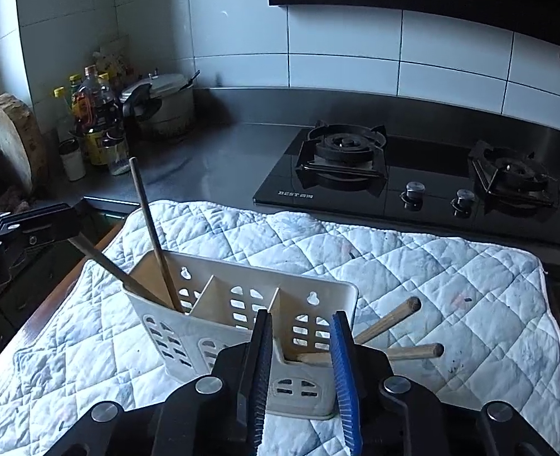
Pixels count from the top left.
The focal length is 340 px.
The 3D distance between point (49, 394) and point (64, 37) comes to 102 cm.
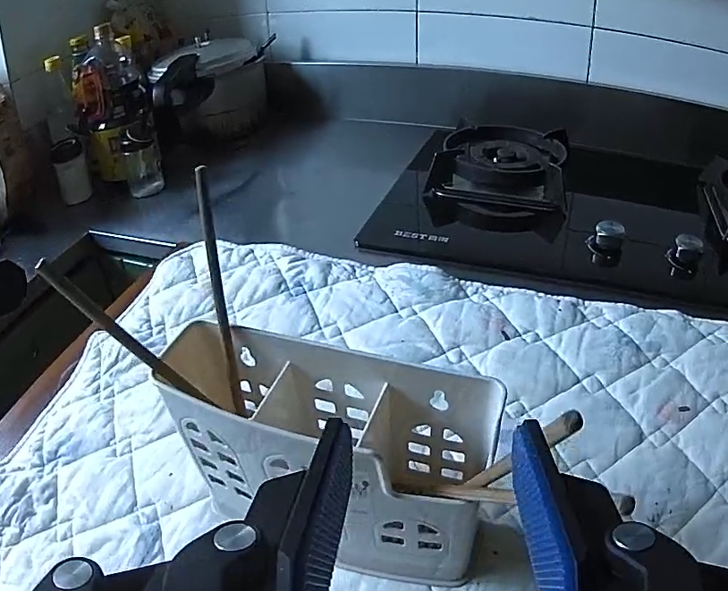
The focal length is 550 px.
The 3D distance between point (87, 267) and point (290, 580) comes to 85 cm.
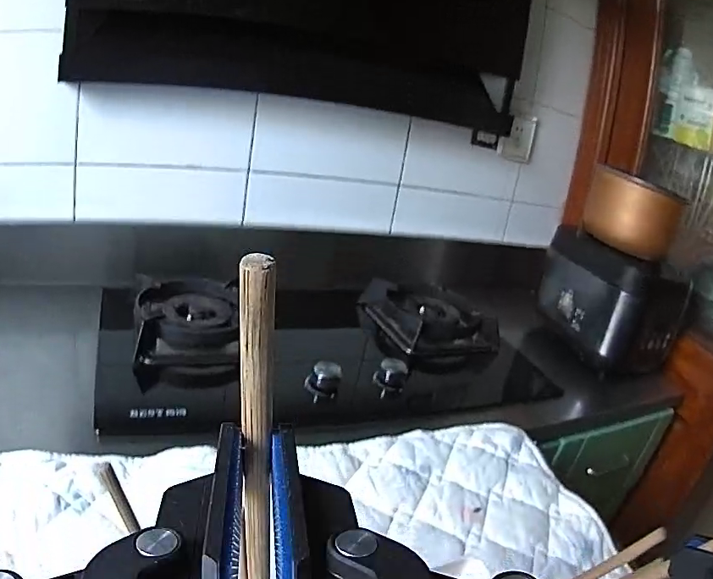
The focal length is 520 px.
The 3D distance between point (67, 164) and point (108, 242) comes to 17 cm.
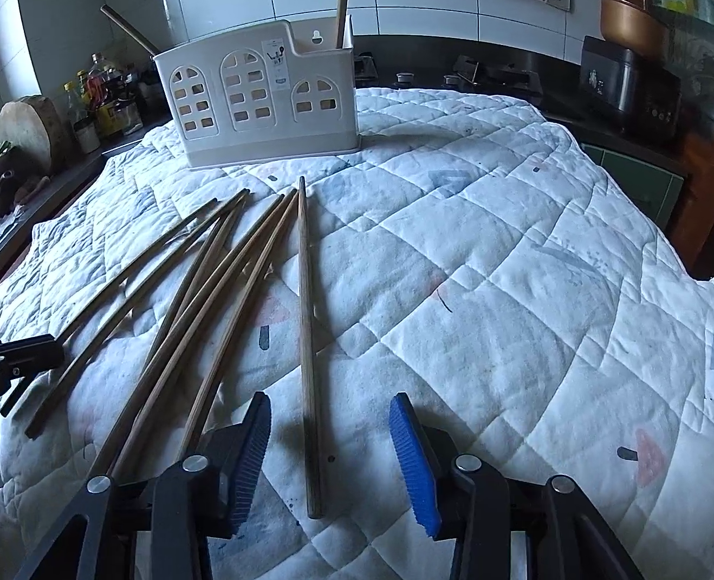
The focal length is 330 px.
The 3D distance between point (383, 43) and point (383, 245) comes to 101 cm.
